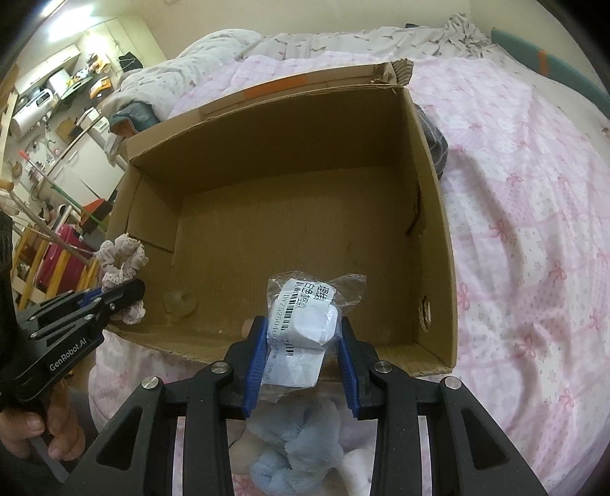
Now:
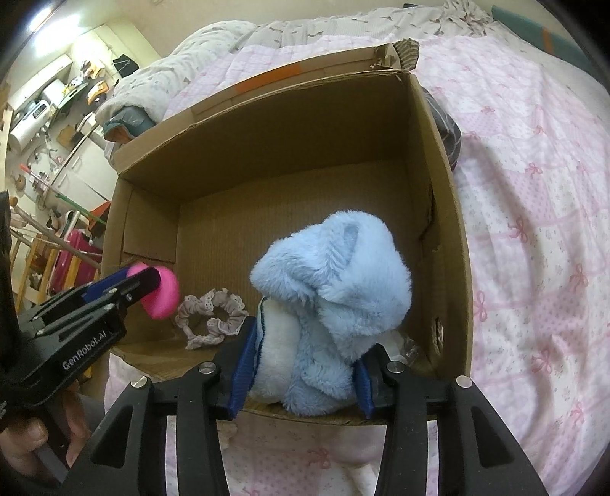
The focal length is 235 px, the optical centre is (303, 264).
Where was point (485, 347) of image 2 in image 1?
[470, 334]
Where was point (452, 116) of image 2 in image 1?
[441, 131]
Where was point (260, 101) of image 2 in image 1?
[275, 103]
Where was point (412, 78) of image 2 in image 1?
[405, 92]
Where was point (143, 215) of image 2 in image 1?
[148, 203]
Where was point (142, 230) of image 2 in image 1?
[147, 217]
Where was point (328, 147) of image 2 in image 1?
[329, 150]
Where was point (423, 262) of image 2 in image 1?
[410, 254]
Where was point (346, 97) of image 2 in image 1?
[349, 106]
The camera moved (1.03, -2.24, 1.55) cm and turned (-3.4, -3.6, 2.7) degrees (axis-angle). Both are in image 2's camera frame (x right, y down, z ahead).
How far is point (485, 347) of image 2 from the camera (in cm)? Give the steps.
Match in image 1: (470, 334)
Lens distortion: too large to triangulate
Depth by eye ≈ 13.8 cm
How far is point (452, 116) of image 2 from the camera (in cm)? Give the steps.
Match in image 1: (441, 131)
Lens distortion: too large to triangulate
Depth by eye ≈ 22.2 cm
